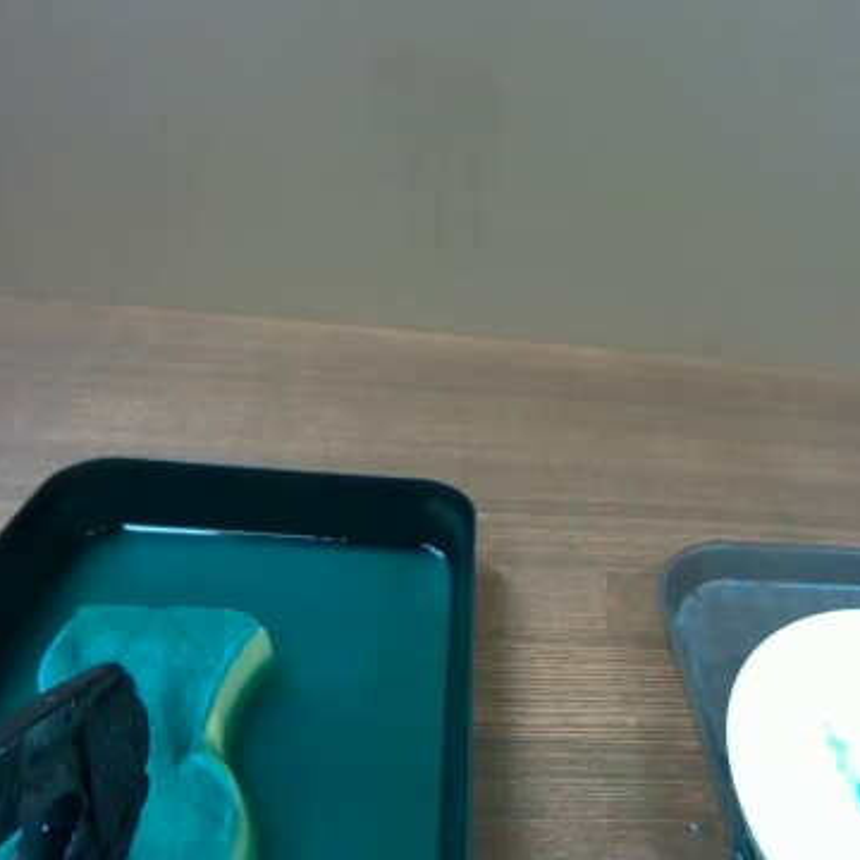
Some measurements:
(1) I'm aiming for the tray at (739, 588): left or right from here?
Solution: Right
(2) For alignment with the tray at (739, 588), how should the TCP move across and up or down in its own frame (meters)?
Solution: Right by 0.103 m; down by 0.167 m
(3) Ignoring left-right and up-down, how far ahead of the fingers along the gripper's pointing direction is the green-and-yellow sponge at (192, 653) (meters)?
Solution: 0.136 m
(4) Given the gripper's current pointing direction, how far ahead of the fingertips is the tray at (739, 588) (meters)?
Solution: 0.241 m
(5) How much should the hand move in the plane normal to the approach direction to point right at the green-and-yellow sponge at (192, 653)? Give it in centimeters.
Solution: Left by 11.7 cm; down by 11.5 cm
